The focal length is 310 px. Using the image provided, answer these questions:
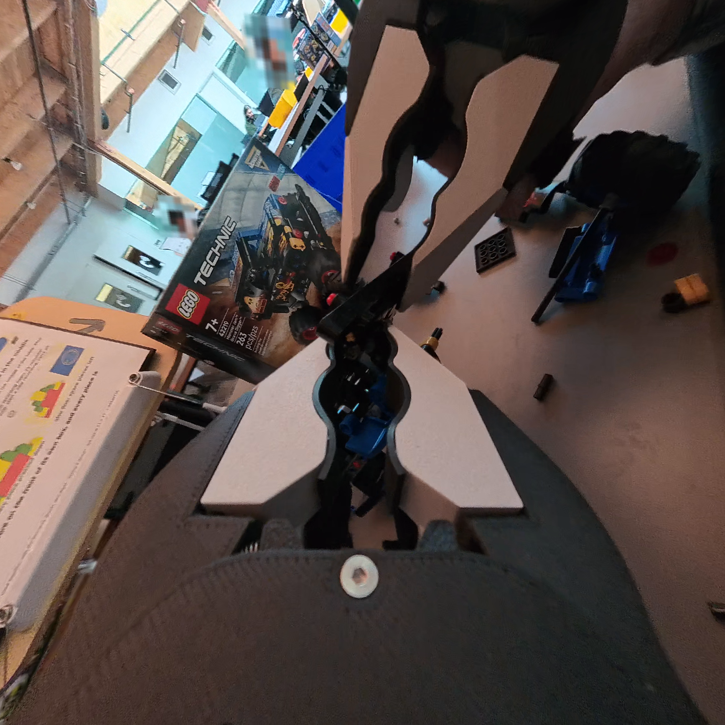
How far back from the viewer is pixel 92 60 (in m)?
3.968

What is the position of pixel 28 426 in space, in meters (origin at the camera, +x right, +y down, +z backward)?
(-0.317, 0.061, -0.293)

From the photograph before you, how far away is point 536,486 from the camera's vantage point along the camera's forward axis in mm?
67

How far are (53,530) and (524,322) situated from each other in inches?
15.55

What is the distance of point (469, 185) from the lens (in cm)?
12.2

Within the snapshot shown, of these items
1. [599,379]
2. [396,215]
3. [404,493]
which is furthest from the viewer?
[396,215]

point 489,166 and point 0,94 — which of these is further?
point 0,94

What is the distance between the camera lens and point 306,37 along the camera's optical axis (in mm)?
2373

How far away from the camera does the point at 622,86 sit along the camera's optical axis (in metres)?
0.239

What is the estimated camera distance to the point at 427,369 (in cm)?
10.4

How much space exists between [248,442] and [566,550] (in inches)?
2.76

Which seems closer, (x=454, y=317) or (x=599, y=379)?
(x=599, y=379)

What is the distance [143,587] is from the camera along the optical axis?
5.1 centimetres

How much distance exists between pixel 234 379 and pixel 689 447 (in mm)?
3284

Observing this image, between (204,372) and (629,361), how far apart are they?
387.4 cm

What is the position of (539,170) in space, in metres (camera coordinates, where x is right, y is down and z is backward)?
(0.076, -0.083, -0.134)

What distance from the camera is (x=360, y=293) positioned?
0.121 m

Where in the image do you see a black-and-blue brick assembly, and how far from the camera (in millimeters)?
[362, 416], 142 millimeters
